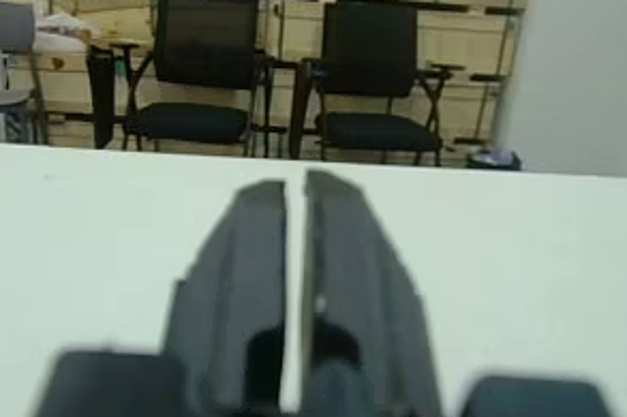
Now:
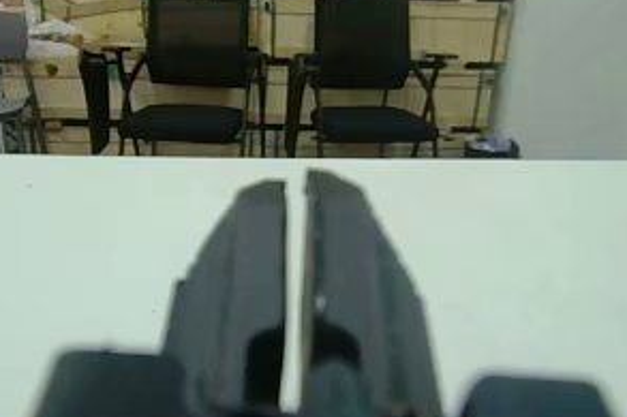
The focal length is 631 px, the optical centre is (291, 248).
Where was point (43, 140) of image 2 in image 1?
[46, 132]
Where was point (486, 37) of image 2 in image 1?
[493, 50]
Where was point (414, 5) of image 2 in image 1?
[422, 15]
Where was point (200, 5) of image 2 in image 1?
[208, 5]
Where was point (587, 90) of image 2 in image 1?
[590, 107]
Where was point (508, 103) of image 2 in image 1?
[511, 117]
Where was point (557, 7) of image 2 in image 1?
[564, 23]
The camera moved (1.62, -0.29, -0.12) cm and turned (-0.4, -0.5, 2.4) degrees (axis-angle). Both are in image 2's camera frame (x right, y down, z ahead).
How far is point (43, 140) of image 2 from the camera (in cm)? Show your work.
Match in image 1: (46, 132)
Lens distortion: small
With the camera's turn undone = (46, 132) rotated by (0.4, 0.5, -2.4) degrees = (47, 138)
Disparity in x = 47 - 43 = 4 px, too small to triangulate
Depth by eye: about 294.3 cm
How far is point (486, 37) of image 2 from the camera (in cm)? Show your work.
Match in image 1: (493, 50)
Lens distortion: small
With the camera's turn undone = (493, 50) rotated by (0.4, 0.5, -2.4) degrees = (491, 36)
Disparity in x = 491 - 486 = 5 px, too small to triangulate
Depth by eye: about 296.1 cm
